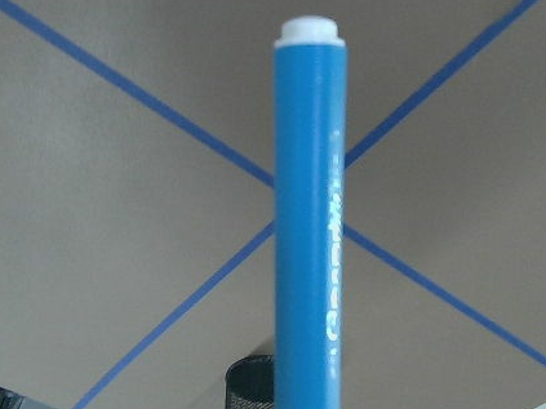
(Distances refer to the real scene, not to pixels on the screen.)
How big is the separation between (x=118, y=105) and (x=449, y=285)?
1.110 feet

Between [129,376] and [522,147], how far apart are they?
0.450m

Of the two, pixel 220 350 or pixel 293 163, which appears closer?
pixel 293 163

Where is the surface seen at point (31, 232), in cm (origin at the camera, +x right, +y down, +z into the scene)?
(-20.9, 2.5, 50.8)

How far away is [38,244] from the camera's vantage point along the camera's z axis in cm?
51.7

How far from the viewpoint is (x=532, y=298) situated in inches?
22.45

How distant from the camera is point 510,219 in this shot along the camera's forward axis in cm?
50.8

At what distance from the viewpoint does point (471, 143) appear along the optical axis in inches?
18.13

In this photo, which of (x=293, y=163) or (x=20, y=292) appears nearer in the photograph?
(x=293, y=163)

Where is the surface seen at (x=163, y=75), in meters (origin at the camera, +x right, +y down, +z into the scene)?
(-0.077, -0.091, 0.420)

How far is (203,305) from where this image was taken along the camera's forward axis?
1.868 feet

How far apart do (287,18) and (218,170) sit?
0.132m

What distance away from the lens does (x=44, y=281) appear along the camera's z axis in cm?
54.5

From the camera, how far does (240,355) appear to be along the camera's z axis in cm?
61.8

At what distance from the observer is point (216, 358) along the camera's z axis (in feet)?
2.037

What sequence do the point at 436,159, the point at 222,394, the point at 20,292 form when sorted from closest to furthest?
the point at 436,159
the point at 20,292
the point at 222,394

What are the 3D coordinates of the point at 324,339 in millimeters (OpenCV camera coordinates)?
(10, 26, 115)

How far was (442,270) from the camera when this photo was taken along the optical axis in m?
0.544

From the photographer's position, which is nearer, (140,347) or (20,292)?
(20,292)

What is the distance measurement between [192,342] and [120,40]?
1.061ft

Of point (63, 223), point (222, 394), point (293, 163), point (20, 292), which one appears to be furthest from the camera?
point (222, 394)

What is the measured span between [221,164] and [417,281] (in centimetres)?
21.9

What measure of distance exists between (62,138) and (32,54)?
0.068 m
